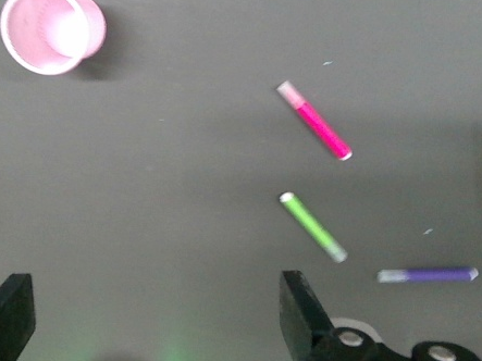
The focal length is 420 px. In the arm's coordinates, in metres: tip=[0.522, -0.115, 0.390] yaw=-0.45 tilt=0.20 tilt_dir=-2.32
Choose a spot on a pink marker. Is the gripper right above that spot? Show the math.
Pink marker: at (337, 146)
Spot straight below the gripper: (194, 104)
Offset right in the picture ≈ 0.185 m
Offset up in the picture ≈ -0.056 m
Picture right, in the arm's axes = (cos(yaw), sin(yaw)) = (cos(-0.45), sin(-0.45)) = (0.900, -0.435)
Picture up, in the arm's axes = (-sin(yaw), cos(yaw)) = (0.435, 0.900)
Move = offset right × picture right + offset up × picture up = 0.185 × (0.900, -0.435) + (-0.056) × (0.435, 0.900) = (0.142, -0.131) m
Target = tip + move = (0.522, -0.115) + (0.142, -0.131) = (0.664, -0.246) m
Length of the move = √(0.142² + (-0.131)²) = 0.193 m
Lined up (within 0.02 m)? 0.193 ≥ 0.02, so no
